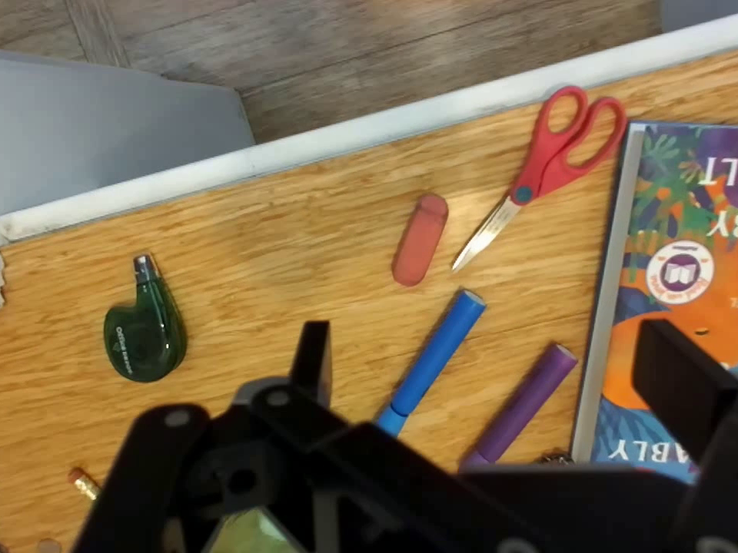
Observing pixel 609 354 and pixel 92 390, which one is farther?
pixel 92 390

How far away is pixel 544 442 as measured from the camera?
39.4cm

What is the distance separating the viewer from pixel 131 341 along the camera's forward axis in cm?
36.5

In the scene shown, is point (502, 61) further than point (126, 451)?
Yes

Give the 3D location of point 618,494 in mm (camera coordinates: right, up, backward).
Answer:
(40, -35, -89)

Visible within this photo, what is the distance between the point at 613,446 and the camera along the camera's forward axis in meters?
0.352

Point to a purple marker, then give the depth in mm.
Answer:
(523, 404), 369 mm

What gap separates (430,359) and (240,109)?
0.816m

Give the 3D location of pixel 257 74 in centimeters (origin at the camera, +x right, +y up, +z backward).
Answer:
(-21.0, 38.1, -106.4)

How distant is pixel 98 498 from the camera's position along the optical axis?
0.289 ft

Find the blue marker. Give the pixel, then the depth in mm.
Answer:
(439, 353), 365 mm

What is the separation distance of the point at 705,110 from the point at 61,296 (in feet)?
1.397

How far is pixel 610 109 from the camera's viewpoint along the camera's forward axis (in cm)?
34.0

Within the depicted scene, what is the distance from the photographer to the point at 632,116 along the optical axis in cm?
34.2

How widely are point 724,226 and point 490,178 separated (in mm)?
136

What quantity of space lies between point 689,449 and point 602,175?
0.814 feet

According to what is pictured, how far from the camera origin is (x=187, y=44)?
3.444 ft

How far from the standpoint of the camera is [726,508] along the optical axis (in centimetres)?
7.5
